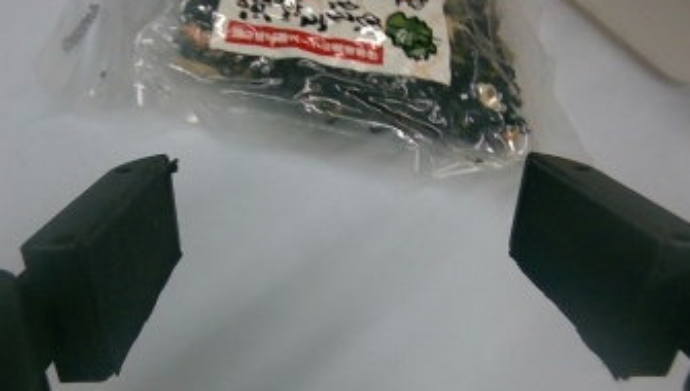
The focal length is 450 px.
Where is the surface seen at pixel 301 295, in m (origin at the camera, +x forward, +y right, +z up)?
(0.183, -0.018, -0.041)

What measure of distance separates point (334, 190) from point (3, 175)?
0.140m

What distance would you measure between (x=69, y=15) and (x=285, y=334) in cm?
19.0

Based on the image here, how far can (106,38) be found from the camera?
0.673 ft

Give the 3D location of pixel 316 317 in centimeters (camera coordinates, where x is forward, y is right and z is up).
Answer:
(18.0, -1.2, -5.0)

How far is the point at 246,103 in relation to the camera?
8.19 inches

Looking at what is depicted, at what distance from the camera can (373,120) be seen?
0.698 ft

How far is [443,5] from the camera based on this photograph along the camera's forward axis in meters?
0.259

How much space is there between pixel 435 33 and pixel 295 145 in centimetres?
9.6

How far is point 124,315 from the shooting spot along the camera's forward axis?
75 millimetres

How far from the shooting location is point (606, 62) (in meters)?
0.325

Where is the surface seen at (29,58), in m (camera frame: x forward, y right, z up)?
(0.201, -0.149, 0.065)

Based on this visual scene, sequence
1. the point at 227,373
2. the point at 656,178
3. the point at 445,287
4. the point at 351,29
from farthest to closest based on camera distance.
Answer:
the point at 656,178, the point at 351,29, the point at 445,287, the point at 227,373

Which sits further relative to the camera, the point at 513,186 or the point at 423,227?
the point at 513,186

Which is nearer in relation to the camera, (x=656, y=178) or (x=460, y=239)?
(x=460, y=239)

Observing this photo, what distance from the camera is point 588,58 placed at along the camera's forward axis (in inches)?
12.64

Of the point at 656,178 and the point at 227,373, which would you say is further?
the point at 656,178

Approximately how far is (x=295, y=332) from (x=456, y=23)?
0.186m

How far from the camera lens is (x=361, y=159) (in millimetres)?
225

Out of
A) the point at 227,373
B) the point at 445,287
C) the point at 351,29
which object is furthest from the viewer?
the point at 351,29

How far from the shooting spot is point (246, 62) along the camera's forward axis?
210 mm

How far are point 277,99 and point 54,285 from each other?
0.153 m

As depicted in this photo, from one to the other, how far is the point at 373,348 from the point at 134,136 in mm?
140
